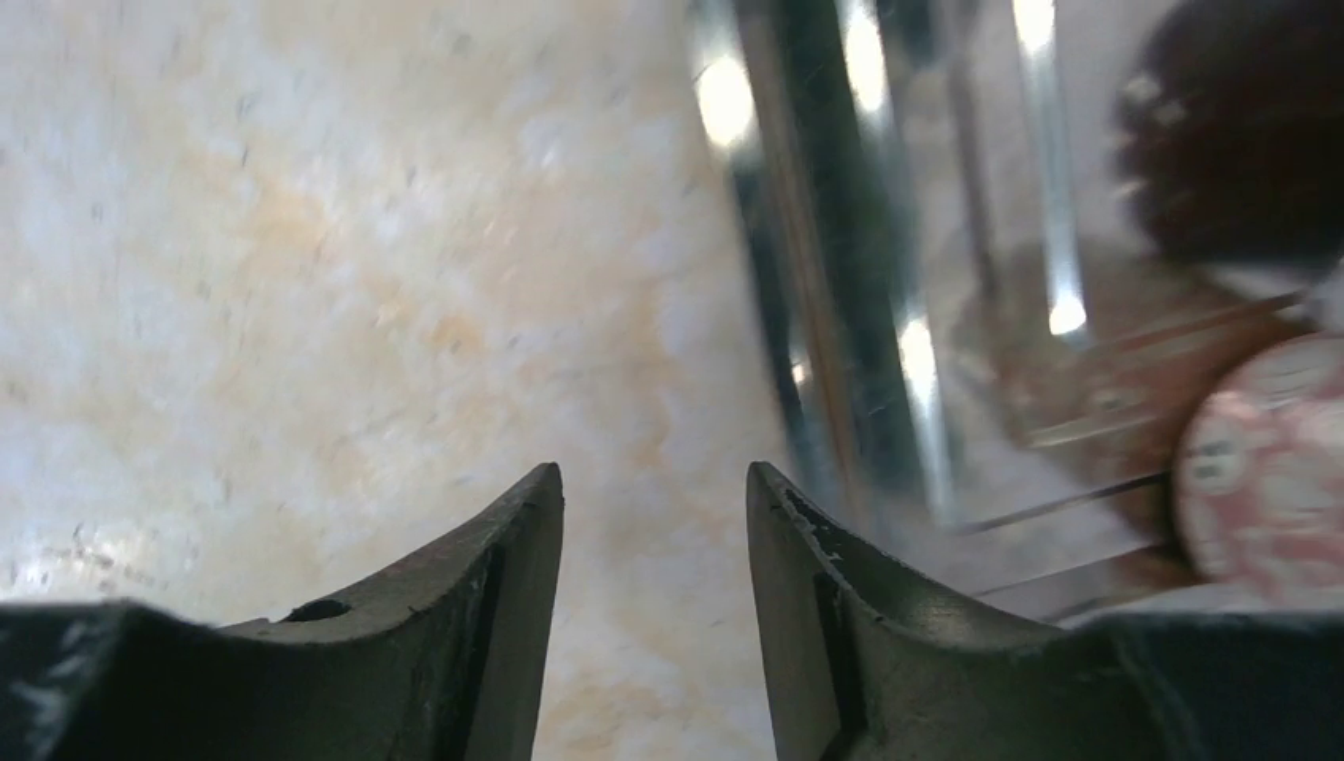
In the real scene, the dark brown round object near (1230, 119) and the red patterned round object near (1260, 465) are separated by 90 mm, point to point.
